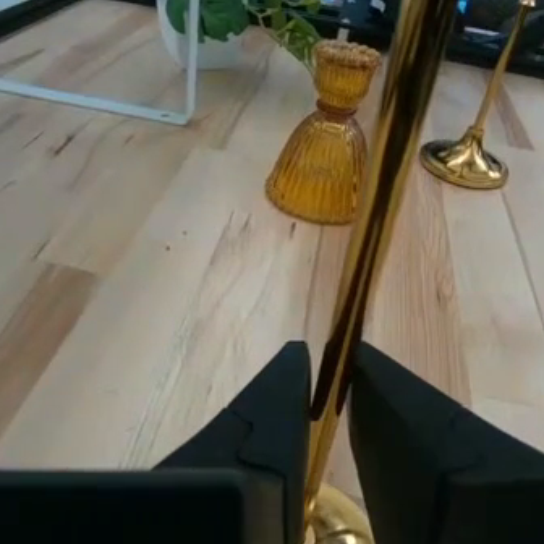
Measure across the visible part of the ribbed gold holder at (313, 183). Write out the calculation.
Real size ≈ 10.1 cm
Opposite edges: (306, 219), (342, 43)
Size in pixels = √((342 - 306)² + (219 - 43)²) = 180 px
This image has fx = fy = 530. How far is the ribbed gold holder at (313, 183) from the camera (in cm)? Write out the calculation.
Depth = focal length · real size / size in pixels = 530 · 10.1 / 180 = 29.7 cm
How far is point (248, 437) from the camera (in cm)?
6.6
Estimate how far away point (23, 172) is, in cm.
32.4
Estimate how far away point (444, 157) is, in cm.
39.7
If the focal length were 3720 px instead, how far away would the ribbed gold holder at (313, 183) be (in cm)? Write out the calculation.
Depth = focal length · real size / size in pixels = 3720 · 10.1 / 180 = 208.7 cm
